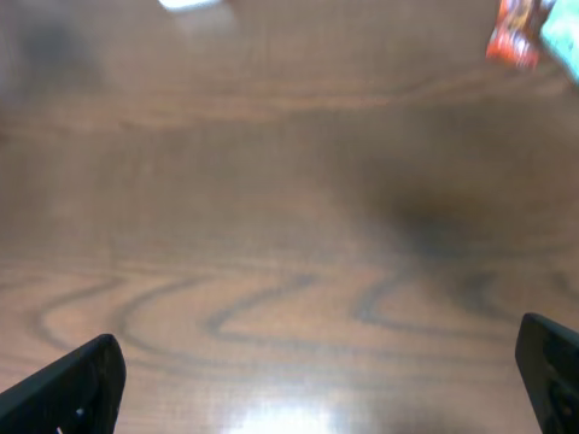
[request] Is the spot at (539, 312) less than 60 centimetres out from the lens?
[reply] Yep
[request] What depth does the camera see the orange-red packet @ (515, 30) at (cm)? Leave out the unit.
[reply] 38.3
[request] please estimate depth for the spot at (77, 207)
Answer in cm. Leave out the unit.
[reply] 44.5
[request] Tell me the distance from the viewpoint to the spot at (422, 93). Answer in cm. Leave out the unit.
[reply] 40.7
